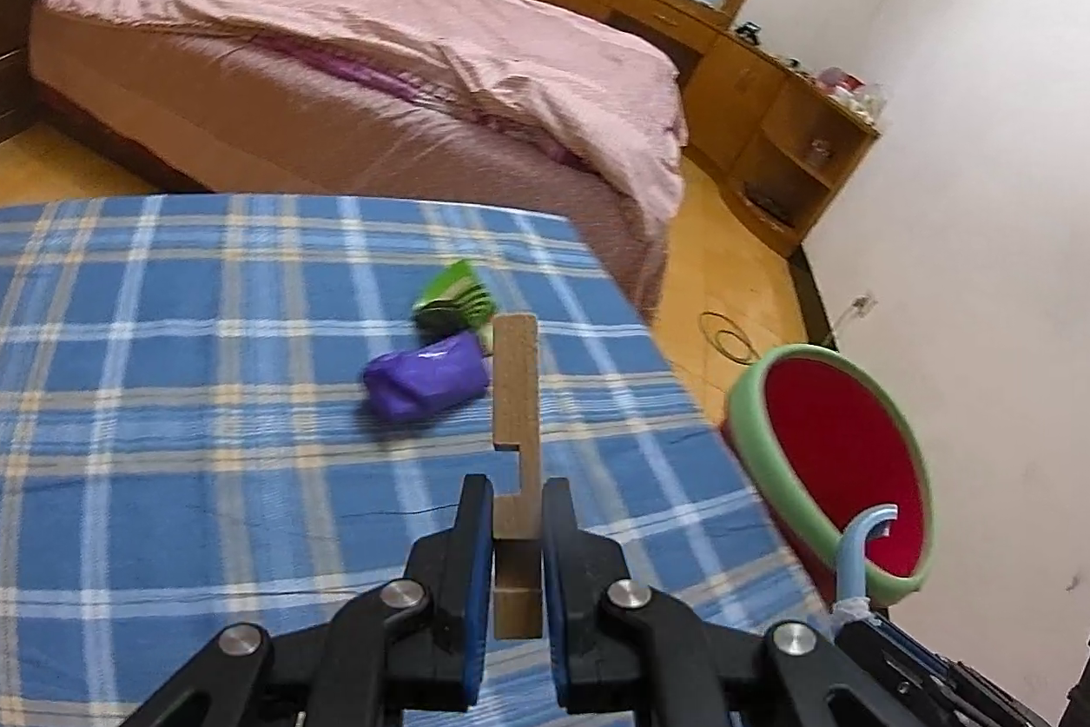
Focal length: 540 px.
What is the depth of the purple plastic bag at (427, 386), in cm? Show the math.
Real span ≈ 3.4 cm
Edge pixels: (417, 349), (435, 412)
Span in the image = √((435 − 417)² + (412 − 349)²) = 66 px
Depth = focal length × real span / span in the image = 540 × 3.4 / 66 = 27.8 cm
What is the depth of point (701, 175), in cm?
279.2
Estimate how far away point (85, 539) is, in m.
0.16
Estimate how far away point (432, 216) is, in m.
0.41
